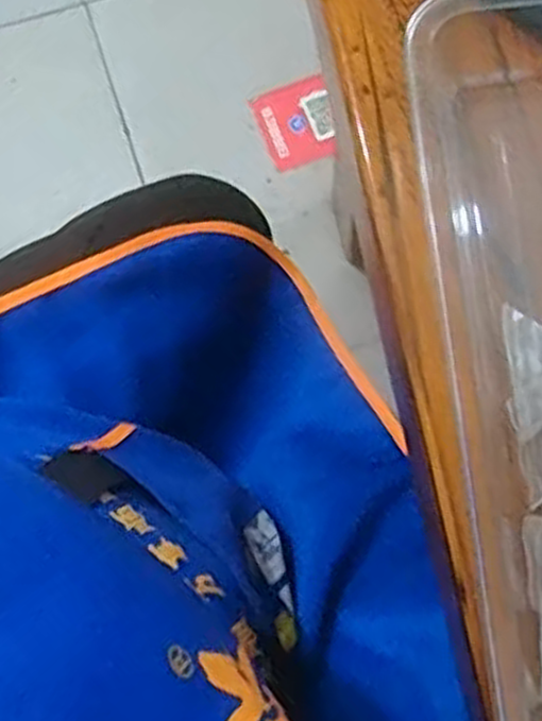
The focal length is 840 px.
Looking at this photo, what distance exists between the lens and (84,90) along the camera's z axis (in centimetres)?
122.3

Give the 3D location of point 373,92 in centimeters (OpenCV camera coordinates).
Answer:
(4.6, -12.1, 37.1)

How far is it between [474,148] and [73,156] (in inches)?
38.31

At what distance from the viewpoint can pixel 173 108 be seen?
1.213m

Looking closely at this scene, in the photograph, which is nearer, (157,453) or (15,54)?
(157,453)

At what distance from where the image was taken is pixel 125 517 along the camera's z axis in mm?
420

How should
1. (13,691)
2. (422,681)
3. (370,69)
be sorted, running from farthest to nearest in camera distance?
(422,681) > (370,69) > (13,691)

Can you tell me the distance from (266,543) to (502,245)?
254 millimetres

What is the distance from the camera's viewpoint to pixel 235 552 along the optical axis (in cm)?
47.9

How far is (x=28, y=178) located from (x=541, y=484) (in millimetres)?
1067

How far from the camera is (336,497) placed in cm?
58.7

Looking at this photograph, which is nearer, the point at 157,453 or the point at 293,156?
the point at 157,453

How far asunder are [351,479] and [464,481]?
0.809ft

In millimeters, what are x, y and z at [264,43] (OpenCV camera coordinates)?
(-11, -458, 1186)

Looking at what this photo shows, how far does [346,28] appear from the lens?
14.87 inches

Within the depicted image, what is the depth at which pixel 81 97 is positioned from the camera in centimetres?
122.5

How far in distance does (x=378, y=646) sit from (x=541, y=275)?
0.270 m

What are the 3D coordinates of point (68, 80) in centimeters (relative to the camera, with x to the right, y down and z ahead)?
(-29.5, -40.9, 122.4)

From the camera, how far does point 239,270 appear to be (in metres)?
0.625

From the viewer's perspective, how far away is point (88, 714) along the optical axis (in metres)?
0.225

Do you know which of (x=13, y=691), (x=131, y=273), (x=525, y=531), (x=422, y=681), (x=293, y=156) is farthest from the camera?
(x=293, y=156)

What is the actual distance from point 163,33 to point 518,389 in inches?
40.40

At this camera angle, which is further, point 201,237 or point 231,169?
point 231,169
